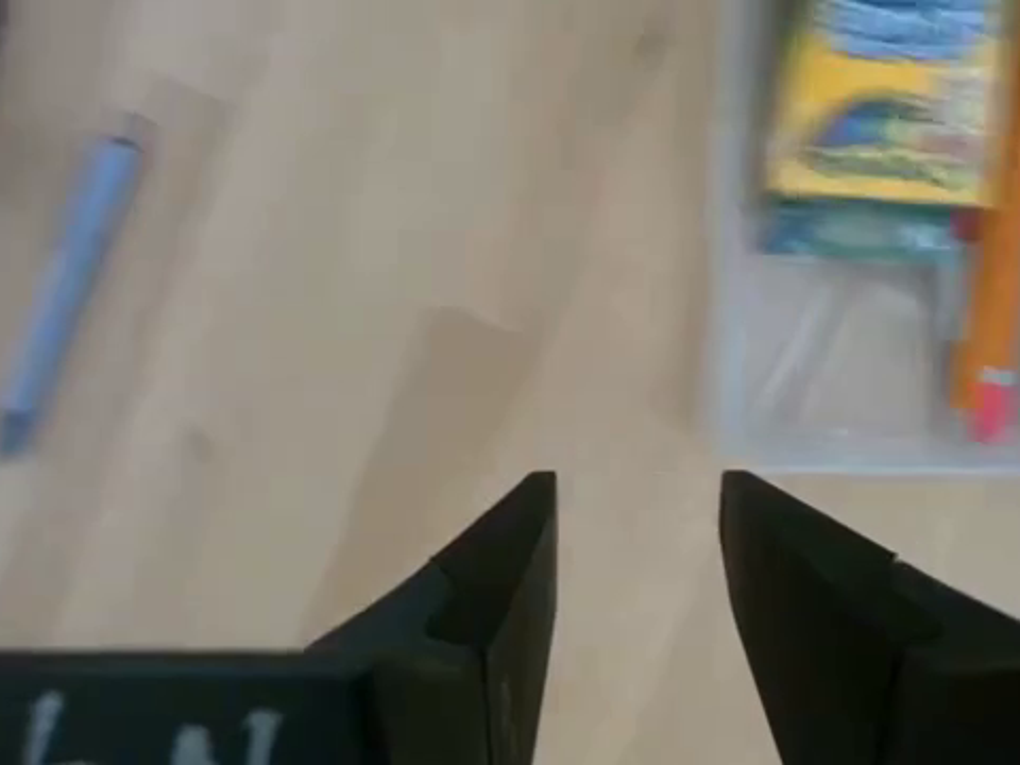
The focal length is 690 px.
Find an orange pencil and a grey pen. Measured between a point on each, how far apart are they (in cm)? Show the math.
Orange pencil: at (984, 394), depth ≈ 26.0 cm
Grey pen: at (105, 188), depth ≈ 25.4 cm
Difference in the image plane ≈ 34.2 cm
Depth difference = 26.0 - 25.4 = 0.6 cm
Total distance = √(difference in the image plane² + depth difference²) = √(34.2² + 0.6²) = 34.2 cm
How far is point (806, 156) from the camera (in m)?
0.232
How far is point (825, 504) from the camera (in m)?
0.275
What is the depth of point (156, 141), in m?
0.260
